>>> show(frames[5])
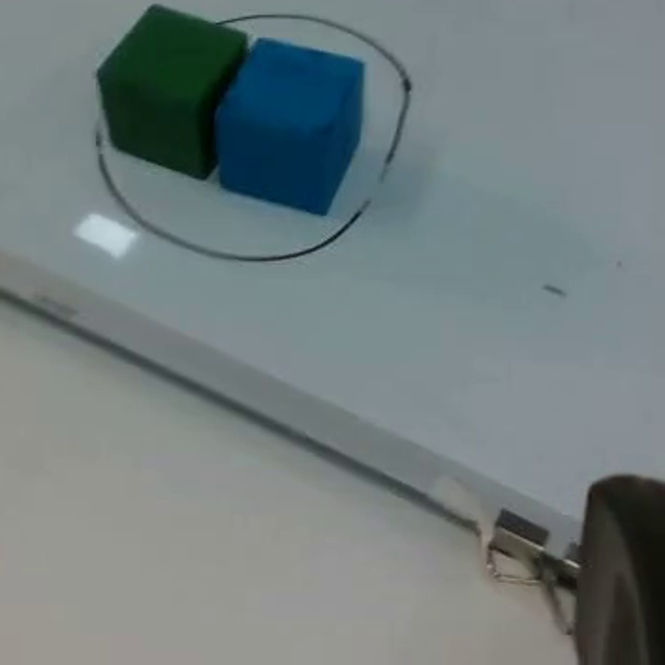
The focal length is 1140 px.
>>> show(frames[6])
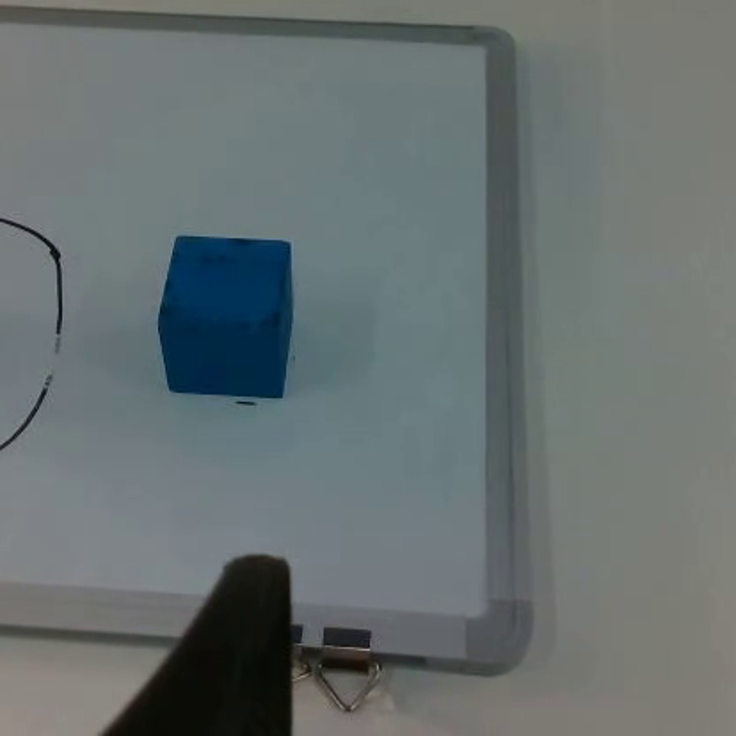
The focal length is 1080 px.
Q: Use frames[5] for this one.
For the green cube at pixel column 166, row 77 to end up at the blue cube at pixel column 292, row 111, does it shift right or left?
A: right
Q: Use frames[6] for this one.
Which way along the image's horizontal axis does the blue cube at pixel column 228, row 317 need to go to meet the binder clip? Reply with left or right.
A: right
